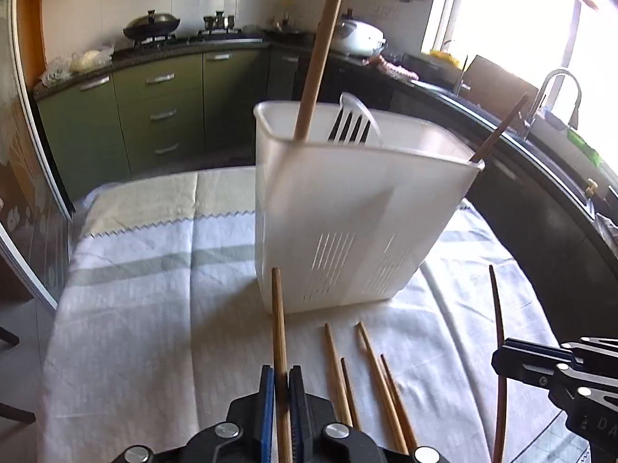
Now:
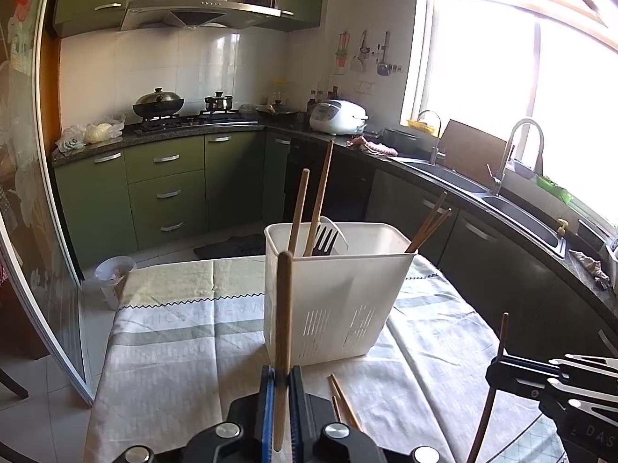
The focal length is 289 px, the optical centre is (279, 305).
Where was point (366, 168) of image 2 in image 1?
[383, 88]
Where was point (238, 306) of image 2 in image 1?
[224, 227]
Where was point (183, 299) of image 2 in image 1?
[155, 220]
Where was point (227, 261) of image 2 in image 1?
[215, 173]
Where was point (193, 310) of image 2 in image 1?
[166, 234]
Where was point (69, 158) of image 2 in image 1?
[52, 89]
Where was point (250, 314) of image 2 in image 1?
[239, 237]
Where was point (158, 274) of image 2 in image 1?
[129, 193]
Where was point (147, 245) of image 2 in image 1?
[141, 169]
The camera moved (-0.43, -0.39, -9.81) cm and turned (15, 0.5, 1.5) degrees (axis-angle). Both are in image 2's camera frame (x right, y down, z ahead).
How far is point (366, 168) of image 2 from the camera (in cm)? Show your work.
Match in image 1: (383, 88)
Lens distortion: too large to triangulate
Depth by eye ≈ 107.0 cm
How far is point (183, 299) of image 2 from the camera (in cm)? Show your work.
Match in image 1: (155, 220)
Lens distortion: too large to triangulate
Depth by eye ≈ 41.1 cm
